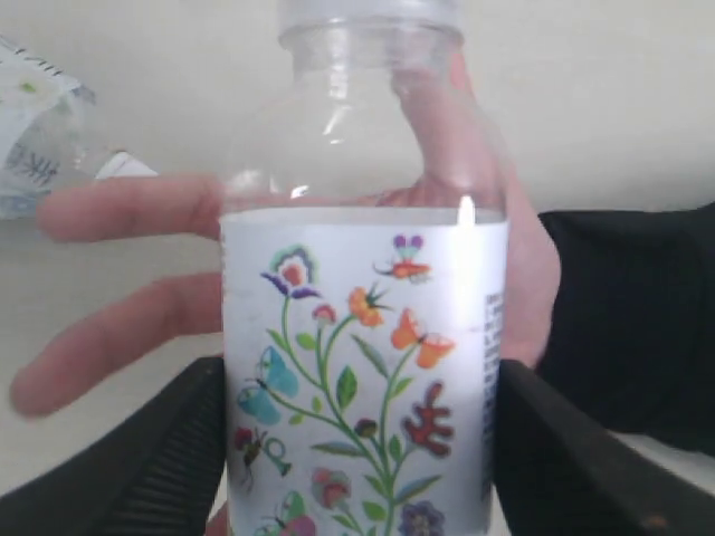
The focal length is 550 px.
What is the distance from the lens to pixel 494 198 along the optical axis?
0.103 meters

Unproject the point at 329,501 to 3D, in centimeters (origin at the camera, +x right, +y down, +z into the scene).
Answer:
(-0.5, 4.5, 9.8)

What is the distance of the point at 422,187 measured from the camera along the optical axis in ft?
0.321

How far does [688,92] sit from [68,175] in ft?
0.914

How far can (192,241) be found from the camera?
0.235 m

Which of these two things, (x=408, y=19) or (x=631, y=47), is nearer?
(x=408, y=19)

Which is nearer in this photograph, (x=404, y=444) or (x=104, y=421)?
(x=404, y=444)

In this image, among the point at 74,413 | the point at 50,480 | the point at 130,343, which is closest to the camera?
the point at 50,480

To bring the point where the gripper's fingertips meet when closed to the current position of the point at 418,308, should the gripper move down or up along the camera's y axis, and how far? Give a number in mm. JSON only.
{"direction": "up", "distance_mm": 21}

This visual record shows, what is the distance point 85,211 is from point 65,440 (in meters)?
0.142

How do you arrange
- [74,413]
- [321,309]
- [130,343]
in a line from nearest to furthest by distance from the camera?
[321,309], [130,343], [74,413]

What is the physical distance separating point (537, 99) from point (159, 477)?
0.230 meters

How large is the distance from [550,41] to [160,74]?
17.5 cm

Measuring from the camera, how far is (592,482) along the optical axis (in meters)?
0.073

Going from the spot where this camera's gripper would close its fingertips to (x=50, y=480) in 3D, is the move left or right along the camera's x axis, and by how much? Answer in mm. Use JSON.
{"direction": "left", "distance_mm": 39}

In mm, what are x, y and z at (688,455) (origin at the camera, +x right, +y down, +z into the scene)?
(156, 98, 260)

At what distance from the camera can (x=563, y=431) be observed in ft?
0.284

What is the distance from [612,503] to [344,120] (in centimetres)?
7.3

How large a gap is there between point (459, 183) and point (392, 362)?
34 millimetres

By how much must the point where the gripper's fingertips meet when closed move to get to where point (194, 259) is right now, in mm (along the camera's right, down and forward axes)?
(-68, -26, 115)

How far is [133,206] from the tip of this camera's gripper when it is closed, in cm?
7.2

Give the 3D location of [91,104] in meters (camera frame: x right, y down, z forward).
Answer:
(-0.111, -0.059, 0.232)

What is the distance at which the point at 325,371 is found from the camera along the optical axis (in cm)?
9.6

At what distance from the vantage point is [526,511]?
0.319 feet

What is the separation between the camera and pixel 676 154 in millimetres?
261

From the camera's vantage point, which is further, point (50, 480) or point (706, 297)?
point (706, 297)

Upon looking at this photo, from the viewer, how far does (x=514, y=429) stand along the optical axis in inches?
4.01
